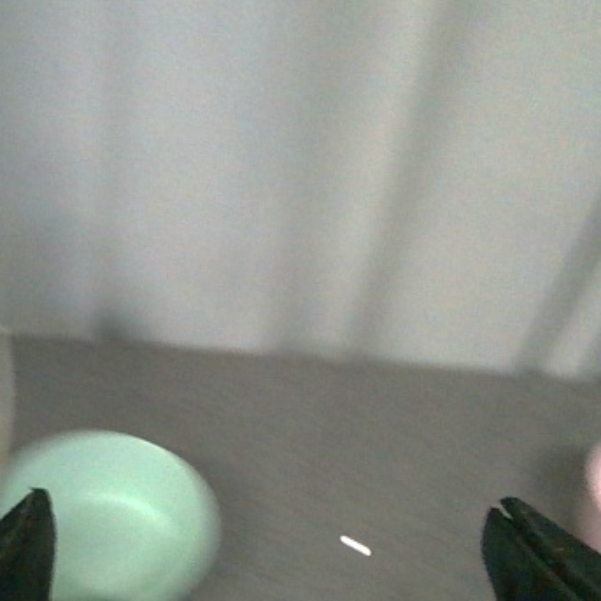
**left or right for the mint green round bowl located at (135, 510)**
Left.

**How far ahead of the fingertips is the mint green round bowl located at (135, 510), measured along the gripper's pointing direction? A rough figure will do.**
Around 10 in.

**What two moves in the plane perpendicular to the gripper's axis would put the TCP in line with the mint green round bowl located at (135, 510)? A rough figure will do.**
2 in left, then 9 in down.

